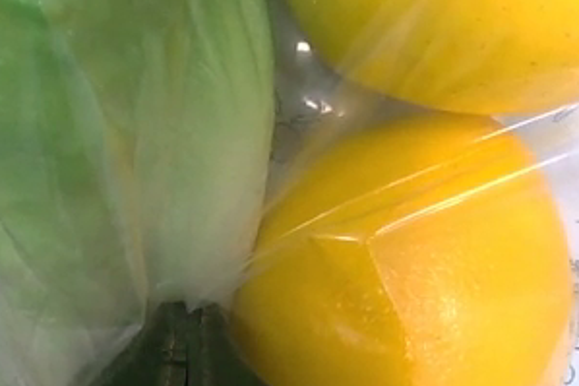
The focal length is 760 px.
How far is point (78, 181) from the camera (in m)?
0.149
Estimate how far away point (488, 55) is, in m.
0.121
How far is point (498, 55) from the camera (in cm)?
12.0
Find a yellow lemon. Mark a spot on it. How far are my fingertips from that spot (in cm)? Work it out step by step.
Where the fingertips would meet: at (189, 320), depth ≈ 14.9 cm
Yellow lemon: at (403, 305), depth ≈ 11.9 cm
Forward = object depth - fingertip depth = 11.9 - 14.9 = -3.0 cm
Right of the fingertips ≈ 3.4 cm
Down from the fingertips ≈ -0.6 cm
Straight-line distance = √(forward² + right² + down²) = √((-3.0)² + 3.4² + (-0.6)²) = 4.6 cm
